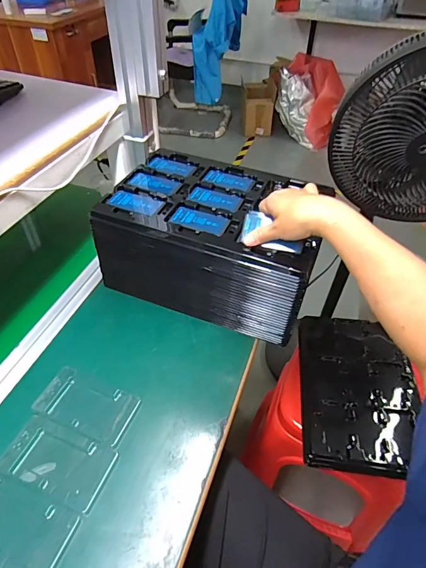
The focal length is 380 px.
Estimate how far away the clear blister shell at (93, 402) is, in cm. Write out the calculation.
Endpoints: (47, 386), (128, 426)
Physical span ≈ 12.3 cm
Span in pixels = √((128 - 47)² + (426 - 386)²) = 90 px
Distance from the camera = focal length · physical span / span in pixels = 380 · 12.3 / 90 = 51.9 cm
